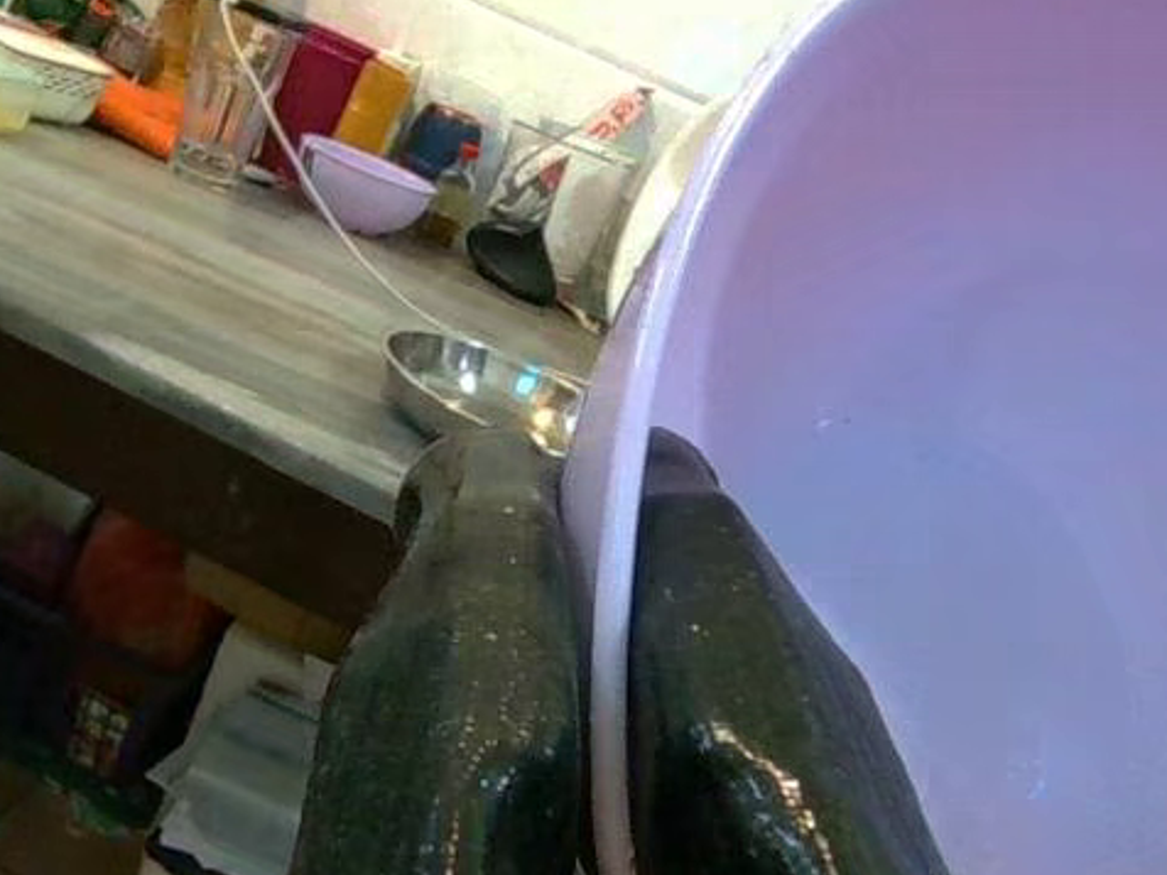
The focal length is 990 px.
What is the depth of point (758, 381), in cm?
11.3
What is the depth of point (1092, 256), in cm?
12.3
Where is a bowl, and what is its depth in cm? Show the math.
Pixel: (373, 194)
Endpoints: (306, 167), (416, 217)
Size in pixels = √((416 − 306)² + (217 − 167)²) = 121 px
Real size ≈ 11.1 cm
Distance = focal length × real size ÷ size in pixels = 990 × 11.1 ÷ 121 = 90.8 cm
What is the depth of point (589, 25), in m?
1.042
